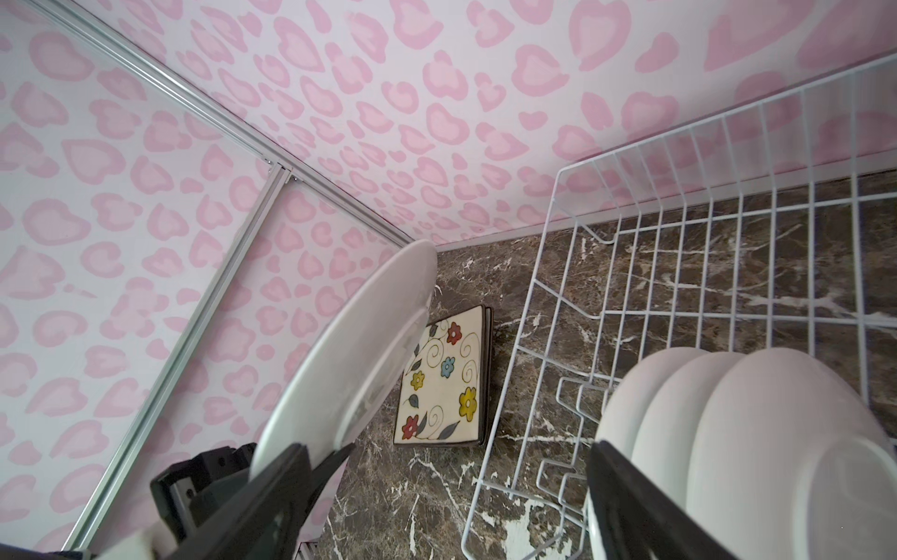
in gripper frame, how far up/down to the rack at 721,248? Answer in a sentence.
The up/down move of the end effector in its own frame that lines it up with the rack at 721,248 is 1.6in down.

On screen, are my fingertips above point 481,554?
Yes.

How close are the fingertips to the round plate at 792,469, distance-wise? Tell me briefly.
Something like 7.7in.

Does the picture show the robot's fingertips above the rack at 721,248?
No.

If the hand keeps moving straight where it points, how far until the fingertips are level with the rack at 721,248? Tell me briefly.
11.0in forward.

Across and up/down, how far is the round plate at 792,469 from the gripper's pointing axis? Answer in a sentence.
It's 7.0in right and 2.6in down in the gripper's frame.

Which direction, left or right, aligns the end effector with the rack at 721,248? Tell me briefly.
The rack at 721,248? right.

